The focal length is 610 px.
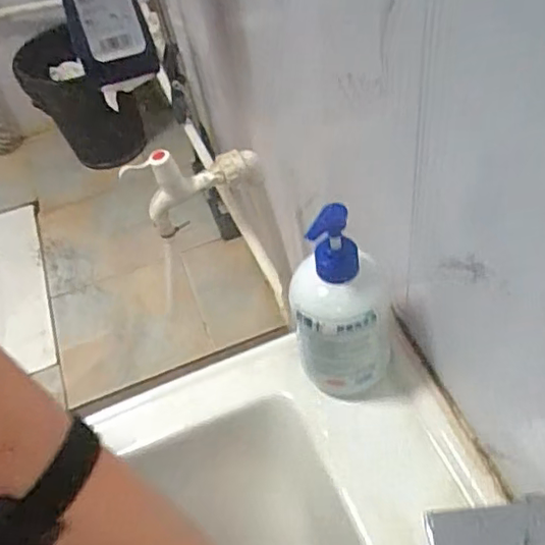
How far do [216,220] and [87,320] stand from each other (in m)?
0.350

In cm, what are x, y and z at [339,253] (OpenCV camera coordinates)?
(4.7, -1.4, 42.6)

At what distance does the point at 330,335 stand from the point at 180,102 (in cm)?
100.9

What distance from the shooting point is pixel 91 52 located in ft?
2.514

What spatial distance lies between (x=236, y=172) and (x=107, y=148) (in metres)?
1.014

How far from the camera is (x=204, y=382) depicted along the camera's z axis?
54.4 cm

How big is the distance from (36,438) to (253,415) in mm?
229

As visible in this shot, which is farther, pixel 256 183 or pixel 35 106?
pixel 35 106

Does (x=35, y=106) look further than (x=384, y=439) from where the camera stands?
Yes

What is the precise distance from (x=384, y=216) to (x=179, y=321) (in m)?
0.641

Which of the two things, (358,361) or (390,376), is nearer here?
(358,361)

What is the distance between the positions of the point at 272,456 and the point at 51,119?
135.4 centimetres

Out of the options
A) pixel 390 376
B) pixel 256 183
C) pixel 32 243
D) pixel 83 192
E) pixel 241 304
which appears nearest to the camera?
pixel 390 376

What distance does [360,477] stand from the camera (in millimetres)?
499

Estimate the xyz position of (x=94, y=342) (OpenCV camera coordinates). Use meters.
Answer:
(-0.359, 0.142, 1.281)

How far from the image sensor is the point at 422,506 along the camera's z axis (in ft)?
1.578

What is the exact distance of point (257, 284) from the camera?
1297 millimetres

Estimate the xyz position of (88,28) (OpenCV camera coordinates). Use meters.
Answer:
(-0.218, -0.291, 0.741)

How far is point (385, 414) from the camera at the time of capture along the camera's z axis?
0.501 meters

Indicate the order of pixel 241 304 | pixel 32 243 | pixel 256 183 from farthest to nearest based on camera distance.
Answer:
pixel 32 243
pixel 241 304
pixel 256 183

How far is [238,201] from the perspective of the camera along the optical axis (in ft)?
3.591

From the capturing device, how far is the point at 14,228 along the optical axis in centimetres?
154.5

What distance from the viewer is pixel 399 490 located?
0.488 meters
